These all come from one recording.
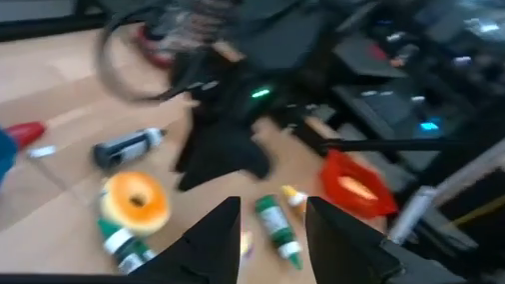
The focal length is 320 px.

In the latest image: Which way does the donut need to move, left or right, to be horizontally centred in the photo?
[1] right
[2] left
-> 1
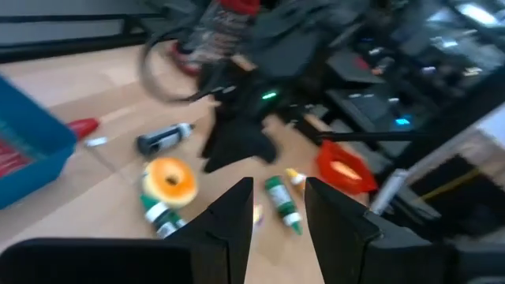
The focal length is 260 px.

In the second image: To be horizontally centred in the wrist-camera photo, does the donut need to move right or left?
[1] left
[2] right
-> 2
